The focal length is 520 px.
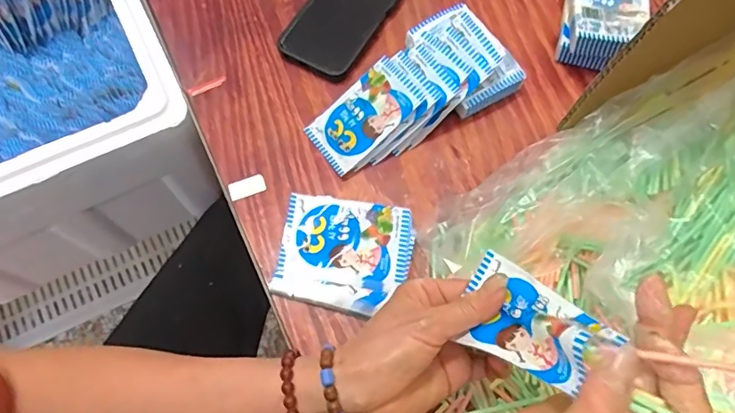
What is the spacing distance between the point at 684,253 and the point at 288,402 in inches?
12.48

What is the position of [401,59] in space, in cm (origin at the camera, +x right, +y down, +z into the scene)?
(3.2, -13.7, 48.2)

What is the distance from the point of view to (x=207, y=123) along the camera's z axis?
1.635 feet

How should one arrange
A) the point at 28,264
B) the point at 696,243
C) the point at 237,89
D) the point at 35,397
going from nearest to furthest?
the point at 35,397 < the point at 696,243 < the point at 237,89 < the point at 28,264

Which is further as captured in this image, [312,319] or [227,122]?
[227,122]

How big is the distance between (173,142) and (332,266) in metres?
0.22

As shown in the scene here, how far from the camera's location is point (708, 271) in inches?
15.35

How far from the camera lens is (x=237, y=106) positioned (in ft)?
1.67

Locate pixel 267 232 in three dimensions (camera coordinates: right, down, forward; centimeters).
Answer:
(-8.9, 2.3, 46.1)

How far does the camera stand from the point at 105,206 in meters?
0.56

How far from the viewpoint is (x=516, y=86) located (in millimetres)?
502

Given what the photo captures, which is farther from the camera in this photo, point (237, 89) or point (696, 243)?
point (237, 89)

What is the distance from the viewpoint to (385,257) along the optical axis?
43.1cm

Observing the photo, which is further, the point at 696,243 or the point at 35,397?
the point at 696,243

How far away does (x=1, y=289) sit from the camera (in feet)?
1.97

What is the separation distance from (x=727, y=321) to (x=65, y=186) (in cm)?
57.6

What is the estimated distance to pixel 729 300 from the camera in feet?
1.25

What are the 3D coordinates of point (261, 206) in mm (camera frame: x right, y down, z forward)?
(-96, 0, 469)

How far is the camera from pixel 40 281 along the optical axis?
0.63m

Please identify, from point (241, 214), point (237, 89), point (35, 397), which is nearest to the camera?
point (35, 397)

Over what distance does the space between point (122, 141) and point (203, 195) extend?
0.15m

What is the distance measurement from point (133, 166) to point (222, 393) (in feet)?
0.99

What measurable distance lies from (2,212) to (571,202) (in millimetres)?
504
